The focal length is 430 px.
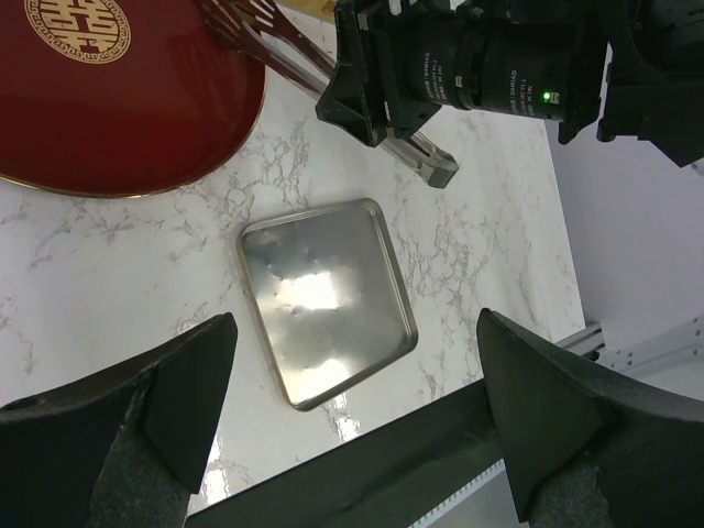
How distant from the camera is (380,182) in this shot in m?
0.524

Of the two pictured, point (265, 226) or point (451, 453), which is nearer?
point (265, 226)

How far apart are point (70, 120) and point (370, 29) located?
23.5 centimetres

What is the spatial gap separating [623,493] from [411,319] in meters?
0.452

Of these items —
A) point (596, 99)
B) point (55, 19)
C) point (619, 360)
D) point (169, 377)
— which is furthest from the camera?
point (619, 360)

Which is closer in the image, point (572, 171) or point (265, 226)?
point (265, 226)

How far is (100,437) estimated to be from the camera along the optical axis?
7.4cm

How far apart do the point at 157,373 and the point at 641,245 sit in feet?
2.906

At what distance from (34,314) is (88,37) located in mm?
219

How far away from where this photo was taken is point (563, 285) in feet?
2.558

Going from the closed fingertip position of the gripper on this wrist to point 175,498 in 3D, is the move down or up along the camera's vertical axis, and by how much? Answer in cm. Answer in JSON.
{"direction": "down", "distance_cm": 3.7}

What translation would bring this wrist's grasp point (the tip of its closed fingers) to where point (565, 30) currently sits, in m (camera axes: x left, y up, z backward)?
(-0.108, 0.139, -0.068)

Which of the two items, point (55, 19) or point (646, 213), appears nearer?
point (55, 19)

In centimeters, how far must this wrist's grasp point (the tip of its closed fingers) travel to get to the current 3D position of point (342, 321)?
31.2

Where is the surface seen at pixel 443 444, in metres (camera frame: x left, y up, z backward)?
(-0.104, -0.219, -0.523)

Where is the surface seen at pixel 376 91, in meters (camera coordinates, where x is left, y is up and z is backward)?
(-0.013, 0.121, -0.300)

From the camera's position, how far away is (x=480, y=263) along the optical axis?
2.064 feet

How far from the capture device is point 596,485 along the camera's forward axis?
7.3 cm

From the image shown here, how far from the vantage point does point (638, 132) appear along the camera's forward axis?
221 mm

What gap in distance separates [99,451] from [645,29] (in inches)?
10.73

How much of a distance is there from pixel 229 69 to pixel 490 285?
447mm

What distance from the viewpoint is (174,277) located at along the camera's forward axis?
1.175 ft

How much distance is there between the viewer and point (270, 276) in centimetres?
41.2

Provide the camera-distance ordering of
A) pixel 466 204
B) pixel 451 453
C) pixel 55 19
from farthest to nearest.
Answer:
pixel 466 204
pixel 451 453
pixel 55 19

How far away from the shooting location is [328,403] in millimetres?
433

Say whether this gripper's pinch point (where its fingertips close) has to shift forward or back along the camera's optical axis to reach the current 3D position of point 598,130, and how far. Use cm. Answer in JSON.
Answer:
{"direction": "forward", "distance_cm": 8.3}

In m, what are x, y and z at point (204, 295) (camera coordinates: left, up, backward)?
(0.133, -0.026, -0.371)
